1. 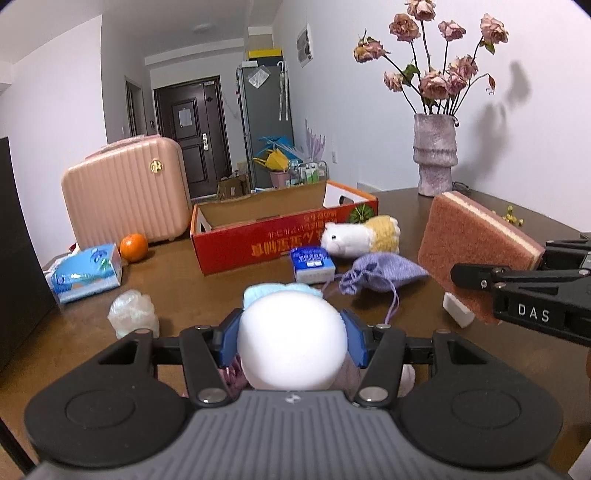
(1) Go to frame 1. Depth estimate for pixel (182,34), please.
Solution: 2.880 metres
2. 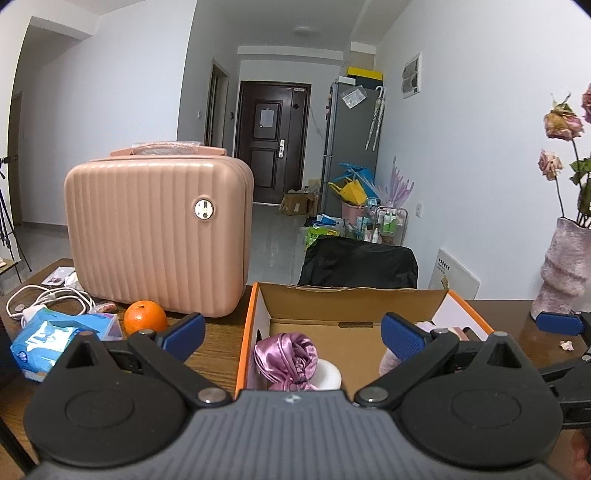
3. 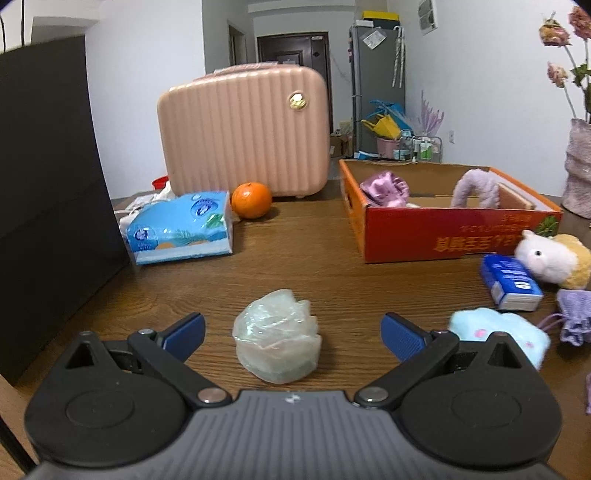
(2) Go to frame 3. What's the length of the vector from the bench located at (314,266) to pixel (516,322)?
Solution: 0.222 metres
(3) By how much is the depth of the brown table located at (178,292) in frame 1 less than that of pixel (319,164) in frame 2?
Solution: 4.171 metres
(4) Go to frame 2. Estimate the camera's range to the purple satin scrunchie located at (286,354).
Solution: 0.246 metres
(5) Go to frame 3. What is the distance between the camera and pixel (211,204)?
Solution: 0.345 metres
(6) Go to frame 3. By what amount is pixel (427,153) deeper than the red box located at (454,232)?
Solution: 1.469 metres
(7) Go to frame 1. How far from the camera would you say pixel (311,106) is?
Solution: 2.251 metres
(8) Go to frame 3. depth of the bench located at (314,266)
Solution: 0.317 metres
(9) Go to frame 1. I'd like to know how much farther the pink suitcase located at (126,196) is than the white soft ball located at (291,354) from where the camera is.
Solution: 0.407 metres
